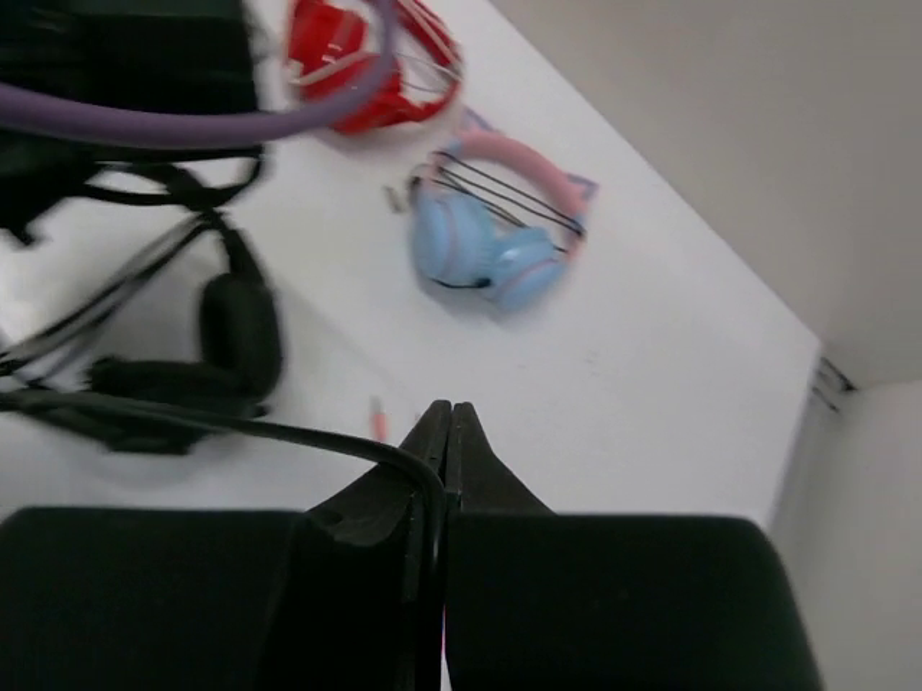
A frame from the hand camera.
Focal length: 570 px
To bring the black headphones at (x=238, y=373) to the horizontal middle of the image, push it to the right.
For horizontal centring in the image, the earcup at (x=238, y=317) has to move to the right.
